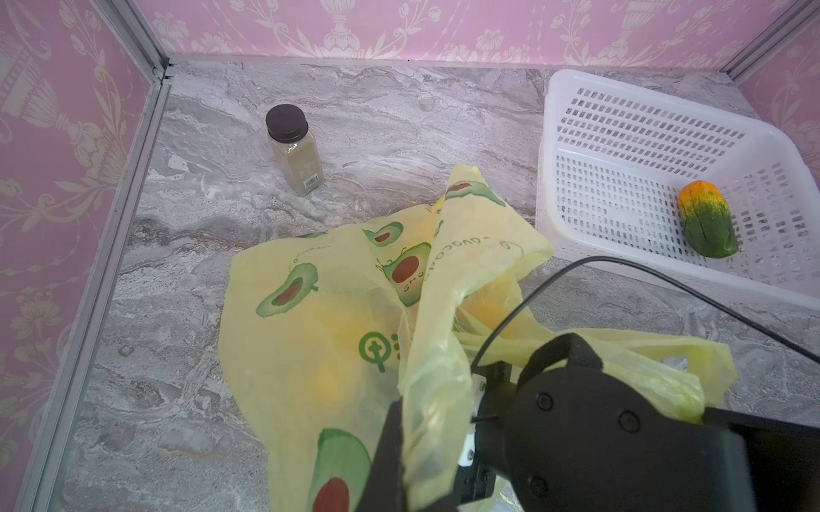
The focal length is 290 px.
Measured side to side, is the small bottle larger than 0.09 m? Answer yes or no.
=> No
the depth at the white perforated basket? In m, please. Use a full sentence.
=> The photo places the white perforated basket at a depth of 0.461 m.
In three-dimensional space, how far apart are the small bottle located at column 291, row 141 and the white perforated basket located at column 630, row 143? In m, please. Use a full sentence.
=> The distance of the small bottle located at column 291, row 141 from the white perforated basket located at column 630, row 143 is about 0.509 m.
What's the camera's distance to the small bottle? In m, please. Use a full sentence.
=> The small bottle lies at roughly 0.324 m from the camera.
